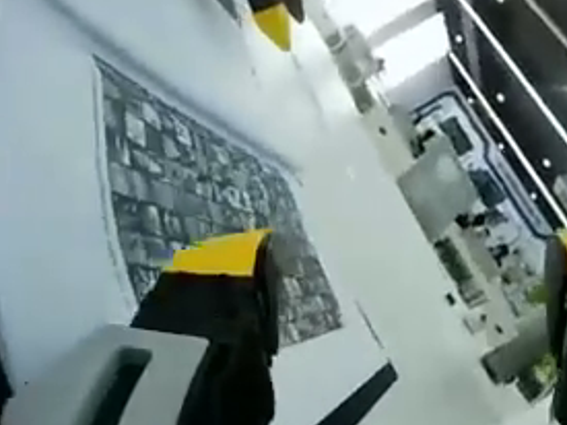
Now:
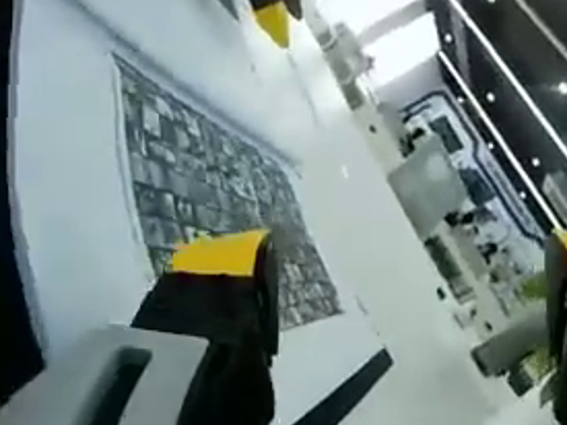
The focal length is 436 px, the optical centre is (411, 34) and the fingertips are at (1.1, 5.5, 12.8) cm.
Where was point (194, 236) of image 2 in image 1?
[183, 249]
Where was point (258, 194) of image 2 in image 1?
[255, 205]
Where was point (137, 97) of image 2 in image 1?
[120, 104]
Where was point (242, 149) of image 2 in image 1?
[239, 158]
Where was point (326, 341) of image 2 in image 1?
[326, 357]
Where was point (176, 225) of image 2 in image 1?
[160, 241]
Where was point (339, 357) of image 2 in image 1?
[339, 375]
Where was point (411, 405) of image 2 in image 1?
[415, 416]
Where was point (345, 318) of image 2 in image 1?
[346, 332]
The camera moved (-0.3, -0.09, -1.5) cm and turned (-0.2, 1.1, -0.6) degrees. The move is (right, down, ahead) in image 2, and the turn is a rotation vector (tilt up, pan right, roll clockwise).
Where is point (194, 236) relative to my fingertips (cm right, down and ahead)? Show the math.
Same point in image 1: (183, 249)
Lens distortion: too large to triangulate
Estimated depth ~ 14.9 cm
Right of the camera ~ -8.9 cm
Down from the camera ~ 8.3 cm
From the fingertips = (right, down, depth) - fingertips = (-8.9, 8.3, 14.9) - (1.1, 5.5, 12.8) = (-10.0, 2.8, 2.1) cm
Would closing now pinch that exact spot? no
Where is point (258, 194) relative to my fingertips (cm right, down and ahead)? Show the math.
Same point in image 1: (255, 205)
Lens distortion: too large to triangulate
Estimated depth ~ 24.7 cm
Right of the camera ~ -9.5 cm
Down from the camera ~ 10.0 cm
From the fingertips = (right, down, depth) - fingertips = (-9.5, 10.0, 24.7) - (1.1, 5.5, 12.8) = (-10.6, 4.5, 11.9) cm
Would closing now pinch that exact spot? no
